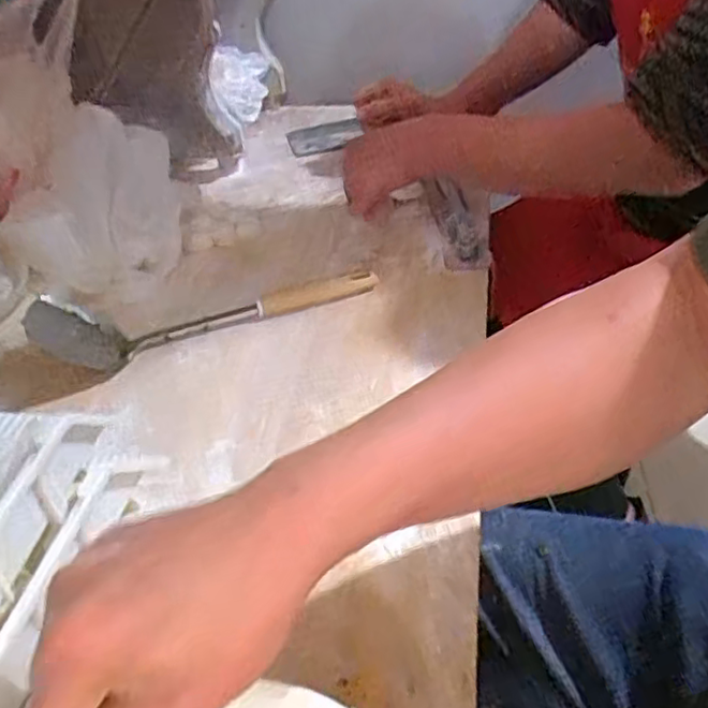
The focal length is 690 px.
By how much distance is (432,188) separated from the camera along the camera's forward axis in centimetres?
75.9

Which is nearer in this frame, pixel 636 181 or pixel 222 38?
pixel 636 181

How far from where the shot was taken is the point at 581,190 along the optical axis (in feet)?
2.590

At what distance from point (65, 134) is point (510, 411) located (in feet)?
2.291

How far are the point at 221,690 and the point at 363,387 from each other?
0.358 m

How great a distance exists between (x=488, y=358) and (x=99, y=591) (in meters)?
0.200

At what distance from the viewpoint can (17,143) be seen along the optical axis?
2.615 ft

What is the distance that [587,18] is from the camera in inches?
35.89

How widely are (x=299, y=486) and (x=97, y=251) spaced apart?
53.7 cm

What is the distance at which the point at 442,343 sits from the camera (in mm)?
637

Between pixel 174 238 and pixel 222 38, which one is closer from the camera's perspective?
pixel 174 238

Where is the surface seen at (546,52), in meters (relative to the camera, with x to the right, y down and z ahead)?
(0.253, -0.397, 0.910)

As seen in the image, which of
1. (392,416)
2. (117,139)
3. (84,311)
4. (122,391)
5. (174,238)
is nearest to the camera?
(392,416)

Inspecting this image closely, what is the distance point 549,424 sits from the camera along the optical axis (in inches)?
12.42

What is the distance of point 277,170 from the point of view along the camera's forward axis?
3.116 ft

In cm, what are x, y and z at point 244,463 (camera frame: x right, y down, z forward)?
(-8.6, 8.6, 54.0)

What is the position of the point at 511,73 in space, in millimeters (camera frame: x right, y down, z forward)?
(206, -368, 908)

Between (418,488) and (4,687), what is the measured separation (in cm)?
21.1

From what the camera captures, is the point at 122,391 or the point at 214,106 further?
the point at 214,106

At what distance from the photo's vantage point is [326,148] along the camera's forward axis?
39.30 inches

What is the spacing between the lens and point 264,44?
107.4cm

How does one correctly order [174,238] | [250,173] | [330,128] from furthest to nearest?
[330,128] → [250,173] → [174,238]

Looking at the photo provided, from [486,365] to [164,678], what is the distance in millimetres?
194
